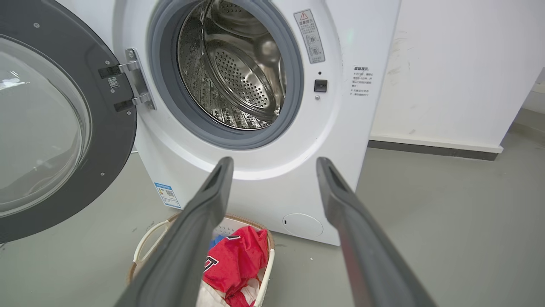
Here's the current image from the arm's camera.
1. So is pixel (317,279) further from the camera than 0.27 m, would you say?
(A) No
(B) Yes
(B) Yes
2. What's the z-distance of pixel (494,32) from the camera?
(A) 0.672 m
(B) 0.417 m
(A) 0.672 m
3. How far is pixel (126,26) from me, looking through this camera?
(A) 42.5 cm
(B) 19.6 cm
(A) 42.5 cm
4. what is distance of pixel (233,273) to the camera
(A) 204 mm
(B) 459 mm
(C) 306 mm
(B) 459 mm
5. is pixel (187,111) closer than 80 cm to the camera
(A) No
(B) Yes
(B) Yes
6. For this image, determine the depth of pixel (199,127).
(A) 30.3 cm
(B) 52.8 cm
(B) 52.8 cm
